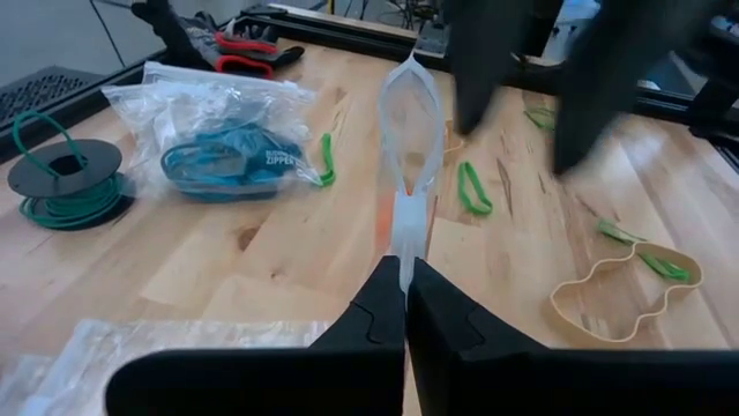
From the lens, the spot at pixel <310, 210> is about 31.9 cm away.
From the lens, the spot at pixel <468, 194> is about 36.4 cm away.
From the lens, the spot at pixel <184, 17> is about 52.5 cm away.
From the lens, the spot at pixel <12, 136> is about 31.5 cm away.
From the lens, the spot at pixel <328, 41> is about 61.6 cm away.
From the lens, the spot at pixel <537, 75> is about 58.4 cm away.
